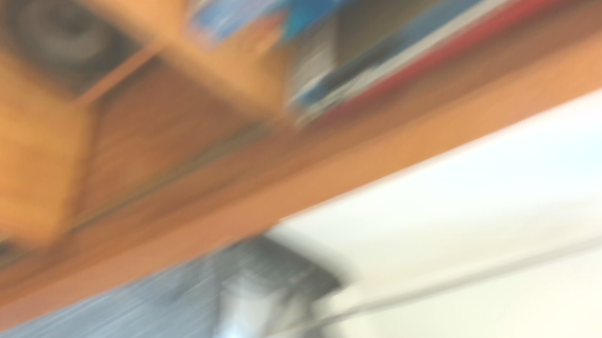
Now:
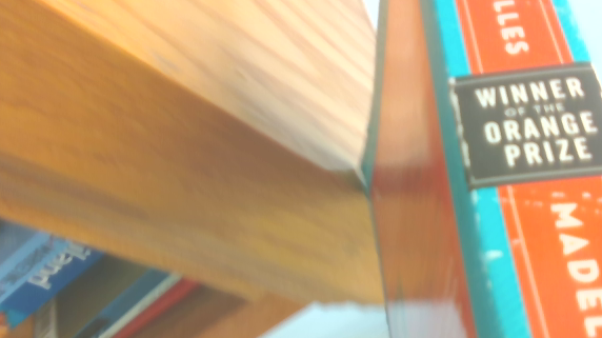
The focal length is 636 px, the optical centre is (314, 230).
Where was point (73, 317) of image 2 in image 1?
[358, 35]
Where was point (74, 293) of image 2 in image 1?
[363, 8]
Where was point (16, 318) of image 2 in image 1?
[297, 22]
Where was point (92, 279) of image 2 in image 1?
out of view
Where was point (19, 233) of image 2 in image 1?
out of view
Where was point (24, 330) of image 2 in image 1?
[287, 49]
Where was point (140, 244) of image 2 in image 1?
out of view
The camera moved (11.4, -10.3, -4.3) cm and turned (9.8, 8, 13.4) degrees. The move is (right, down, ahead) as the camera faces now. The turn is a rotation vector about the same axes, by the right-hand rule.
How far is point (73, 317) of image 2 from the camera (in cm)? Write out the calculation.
Match in image 1: (358, 35)
Lens distortion: small
Without the rotation = (358, 35) rotated by (-9.8, -8, -13.4) degrees = (237, 153)
Shift in x = 237 - 73 = 164 px
Pixels from centre = 237 - 314 = -77 px
Depth = (focal length × move right - pixels from centre × move ahead) / shift = (636 × 11.4 - (-77) × (-4.3)) / 164 = (7250.4 - 331.1) / 164 = 6919.3 / 164 = 42.2 cm
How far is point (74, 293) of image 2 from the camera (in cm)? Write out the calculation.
Match in image 1: (363, 8)
Lens distortion: small
Without the rotation = (363, 8) rotated by (-9.8, -8, -13.4) degrees = (236, 128)
Shift in y = 128 - 293 = -165 px
Pixels from centre = 128 - 230 = -102 px
Depth = (focal length × move down - pixels from centre × move ahead) / shift = (636 × (-10.3) - (-102) × (-4.3)) / (-165) = (-6550.8 - 438.6) / (-165) = -6989.4 / (-165) = 42.4 cm
